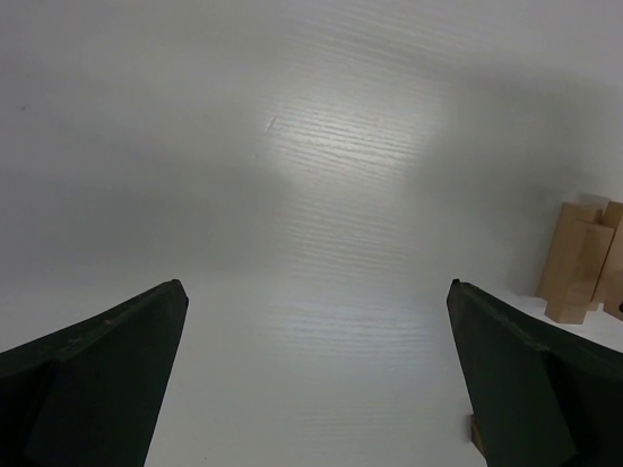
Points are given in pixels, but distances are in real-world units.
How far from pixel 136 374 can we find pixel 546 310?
305mm

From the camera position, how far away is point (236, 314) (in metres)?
0.284

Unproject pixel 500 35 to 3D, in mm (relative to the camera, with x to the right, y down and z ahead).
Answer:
(119, -124, 271)

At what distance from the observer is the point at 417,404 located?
33.7cm

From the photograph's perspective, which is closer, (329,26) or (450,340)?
(329,26)

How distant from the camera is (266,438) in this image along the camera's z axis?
1.035 feet

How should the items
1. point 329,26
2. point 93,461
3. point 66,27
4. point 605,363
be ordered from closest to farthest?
point 605,363
point 93,461
point 66,27
point 329,26

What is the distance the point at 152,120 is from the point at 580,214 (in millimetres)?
290

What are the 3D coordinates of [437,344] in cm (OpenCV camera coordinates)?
(9.4, 8.3, 32.5)

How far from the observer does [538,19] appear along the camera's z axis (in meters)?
0.273

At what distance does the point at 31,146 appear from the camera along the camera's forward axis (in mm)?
234

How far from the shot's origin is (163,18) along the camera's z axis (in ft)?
0.757

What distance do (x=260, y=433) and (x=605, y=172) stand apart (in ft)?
1.037

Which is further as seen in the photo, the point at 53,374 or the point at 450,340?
the point at 450,340

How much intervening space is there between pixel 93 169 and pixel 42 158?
24 millimetres

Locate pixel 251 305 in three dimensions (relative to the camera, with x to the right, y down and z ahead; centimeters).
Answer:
(-3.8, 4.6, 28.5)

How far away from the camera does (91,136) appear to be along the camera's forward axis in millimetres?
239

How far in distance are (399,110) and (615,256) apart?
19.1cm

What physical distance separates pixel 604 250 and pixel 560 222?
1.37 inches

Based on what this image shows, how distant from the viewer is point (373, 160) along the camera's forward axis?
0.904 feet

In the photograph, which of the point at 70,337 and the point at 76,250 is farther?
the point at 76,250

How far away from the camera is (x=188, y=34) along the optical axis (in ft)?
0.772

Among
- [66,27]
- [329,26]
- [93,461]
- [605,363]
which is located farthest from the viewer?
[329,26]
